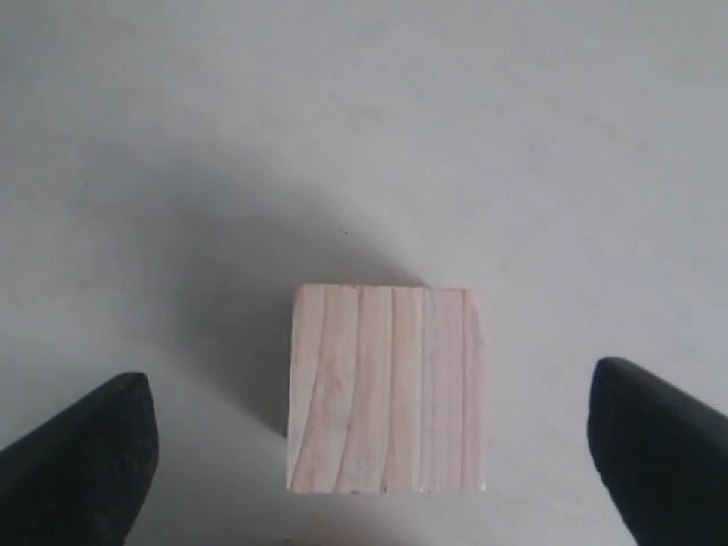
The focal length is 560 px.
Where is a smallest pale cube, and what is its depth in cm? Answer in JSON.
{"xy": [385, 415], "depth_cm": 16.9}
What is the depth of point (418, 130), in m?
0.245
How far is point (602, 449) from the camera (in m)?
0.115
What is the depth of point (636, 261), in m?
0.244
